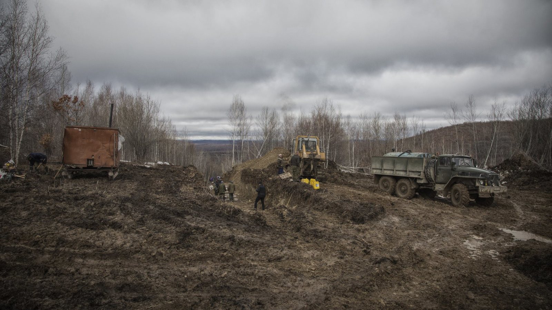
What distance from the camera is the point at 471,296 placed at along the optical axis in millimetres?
4574

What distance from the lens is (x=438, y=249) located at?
684 centimetres

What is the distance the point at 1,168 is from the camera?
12.1 m

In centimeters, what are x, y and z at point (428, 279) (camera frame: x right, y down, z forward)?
(276, 225, 520)

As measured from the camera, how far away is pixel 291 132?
43688 millimetres

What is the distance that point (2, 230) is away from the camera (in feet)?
19.7

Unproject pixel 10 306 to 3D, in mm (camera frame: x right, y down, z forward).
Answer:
(-3210, 1829, 3477)

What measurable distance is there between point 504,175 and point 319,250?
69.2 ft

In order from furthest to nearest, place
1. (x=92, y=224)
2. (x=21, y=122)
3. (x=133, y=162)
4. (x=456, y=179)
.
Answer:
(x=133, y=162)
(x=21, y=122)
(x=456, y=179)
(x=92, y=224)

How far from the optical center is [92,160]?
44.7 feet

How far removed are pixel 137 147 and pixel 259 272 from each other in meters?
33.5

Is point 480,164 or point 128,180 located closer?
point 128,180

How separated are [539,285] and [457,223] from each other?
13.9ft

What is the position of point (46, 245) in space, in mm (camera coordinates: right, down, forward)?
(-4417, 1746, 5539)

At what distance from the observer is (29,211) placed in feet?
24.7

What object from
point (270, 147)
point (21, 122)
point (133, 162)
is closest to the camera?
point (21, 122)

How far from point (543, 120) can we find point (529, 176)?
12.2 metres

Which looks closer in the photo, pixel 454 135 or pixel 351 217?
pixel 351 217

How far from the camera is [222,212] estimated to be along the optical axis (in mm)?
9938

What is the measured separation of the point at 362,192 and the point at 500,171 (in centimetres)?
1437

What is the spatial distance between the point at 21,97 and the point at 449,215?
78.0ft

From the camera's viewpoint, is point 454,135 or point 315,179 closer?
point 315,179

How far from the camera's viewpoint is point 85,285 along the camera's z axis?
4238mm
